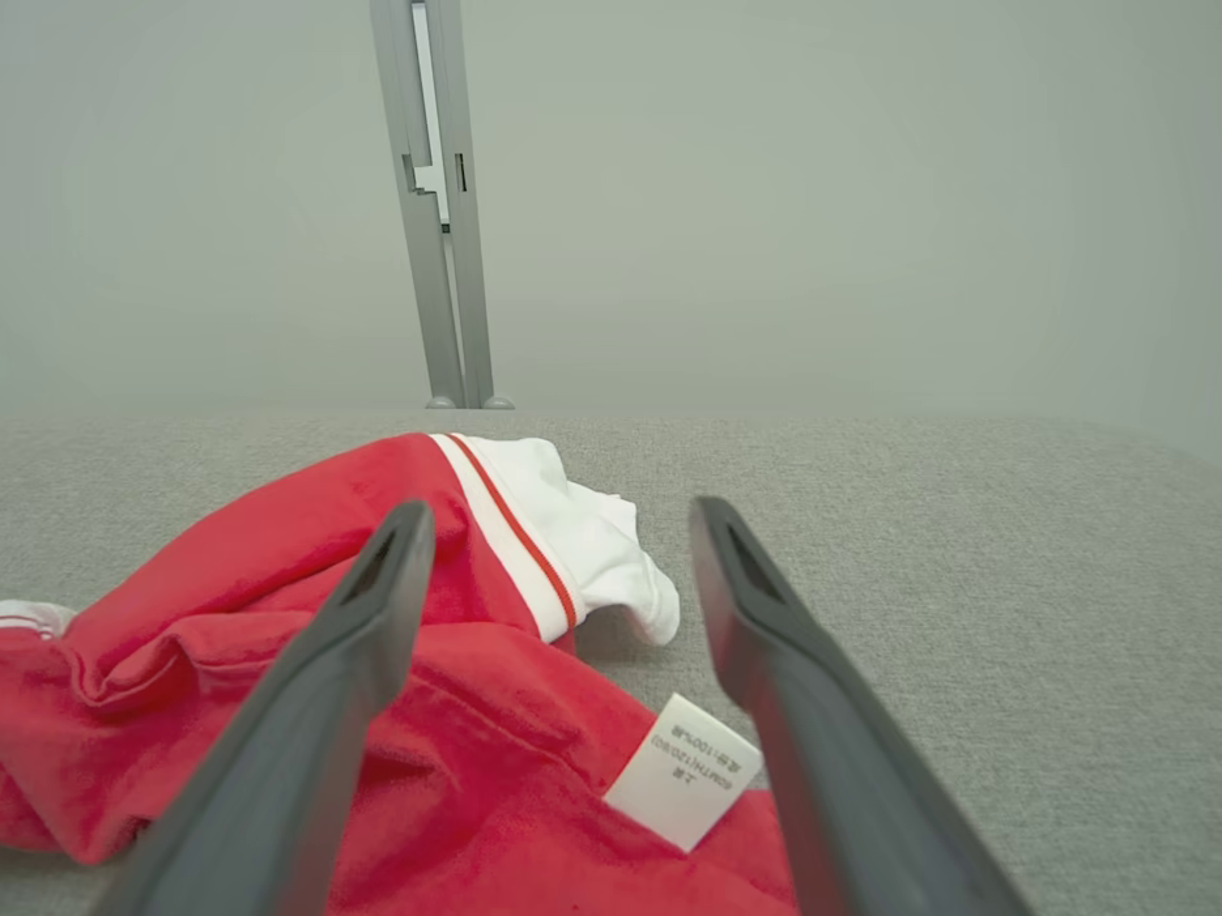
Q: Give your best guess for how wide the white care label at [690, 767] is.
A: 2.6 cm
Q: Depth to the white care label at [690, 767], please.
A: 15.7 cm
